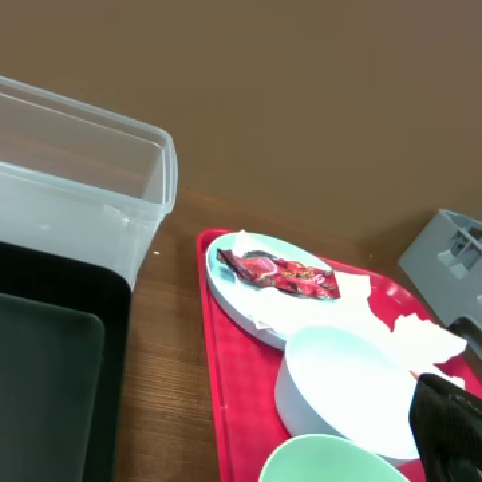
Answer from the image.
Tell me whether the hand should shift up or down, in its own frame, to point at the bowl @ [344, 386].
It's down.
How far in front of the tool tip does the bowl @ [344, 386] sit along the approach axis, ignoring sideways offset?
Roughly 7.3 inches.
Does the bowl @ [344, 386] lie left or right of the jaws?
Right for the bowl @ [344, 386].
